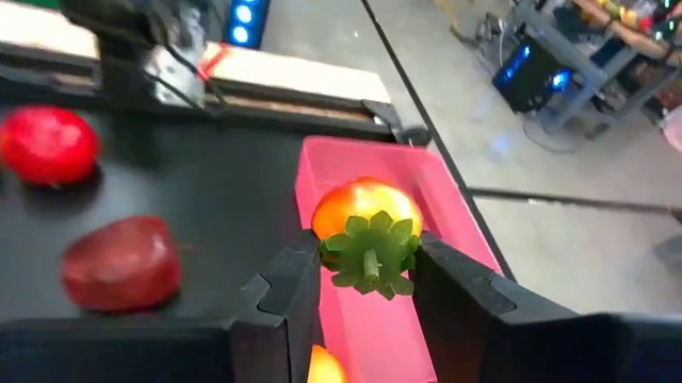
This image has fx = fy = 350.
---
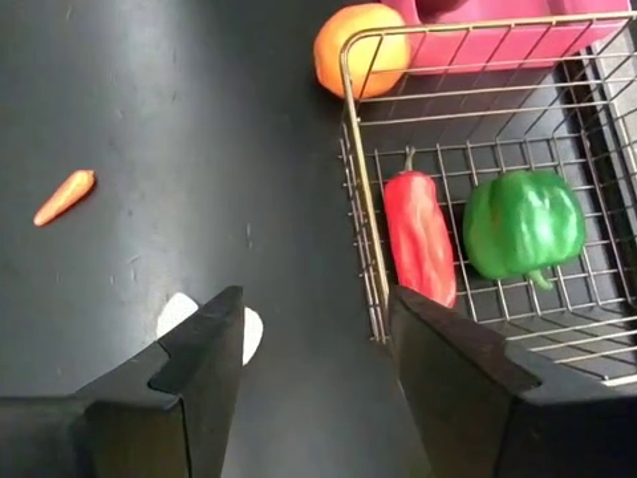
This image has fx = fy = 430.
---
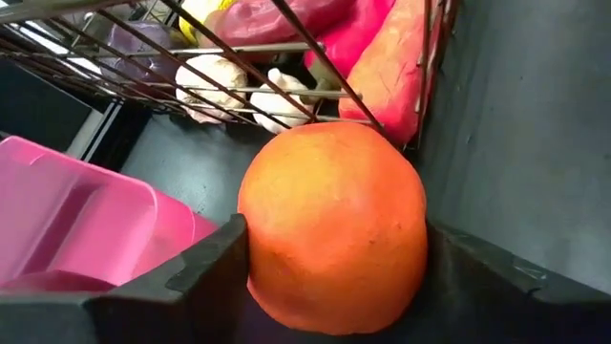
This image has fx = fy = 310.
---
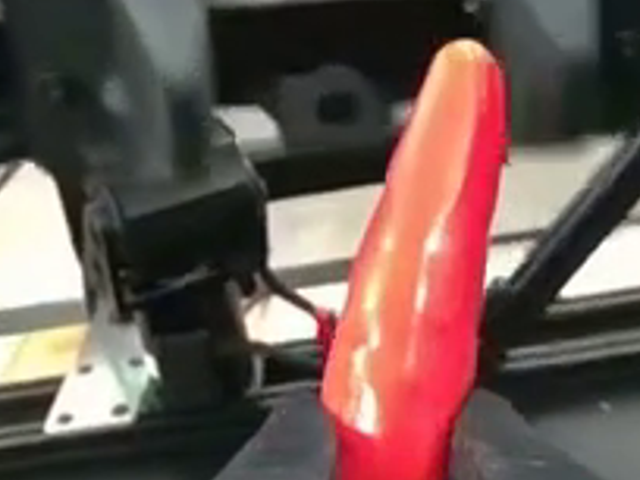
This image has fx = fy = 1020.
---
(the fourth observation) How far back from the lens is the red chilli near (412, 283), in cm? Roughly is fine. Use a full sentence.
From where the picture was taken, the red chilli near (412, 283) is about 10 cm away.
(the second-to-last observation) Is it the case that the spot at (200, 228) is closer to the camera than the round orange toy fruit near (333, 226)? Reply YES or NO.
NO
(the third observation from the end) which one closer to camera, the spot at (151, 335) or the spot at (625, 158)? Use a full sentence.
Weighing the spot at (151, 335) against the spot at (625, 158) for camera distance, the nearer is the spot at (151, 335).
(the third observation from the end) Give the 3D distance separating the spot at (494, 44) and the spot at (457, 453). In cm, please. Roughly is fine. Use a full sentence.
Between the spot at (494, 44) and the spot at (457, 453), the distance is 36 cm.
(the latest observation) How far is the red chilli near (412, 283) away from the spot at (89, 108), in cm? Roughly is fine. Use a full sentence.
The spot at (89, 108) lies at a distance from the red chilli near (412, 283) of about 9 cm.
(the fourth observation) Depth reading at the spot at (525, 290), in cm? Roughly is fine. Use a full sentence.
Relative to the camera, the spot at (525, 290) sits at a depth of 51 cm.
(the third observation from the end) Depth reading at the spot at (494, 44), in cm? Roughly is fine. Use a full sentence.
Measured from the camera, the spot at (494, 44) is 36 cm away.
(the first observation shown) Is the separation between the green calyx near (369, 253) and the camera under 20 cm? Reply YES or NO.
YES
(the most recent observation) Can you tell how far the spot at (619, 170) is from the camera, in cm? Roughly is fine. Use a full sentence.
The camera is separated from the spot at (619, 170) by 48 cm.
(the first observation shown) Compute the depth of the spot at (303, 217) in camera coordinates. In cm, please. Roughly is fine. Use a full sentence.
Relative to the camera, the spot at (303, 217) sits at a depth of 38 cm.
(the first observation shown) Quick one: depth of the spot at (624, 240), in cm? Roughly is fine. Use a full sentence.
The picture puts the spot at (624, 240) at a depth of 219 cm.
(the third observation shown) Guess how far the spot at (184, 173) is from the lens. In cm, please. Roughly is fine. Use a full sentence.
Seen from the camera, the spot at (184, 173) lies at a depth of 22 cm.
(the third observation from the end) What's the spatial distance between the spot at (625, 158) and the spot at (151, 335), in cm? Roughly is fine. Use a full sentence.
The 3D distance between the spot at (625, 158) and the spot at (151, 335) comes to 43 cm.
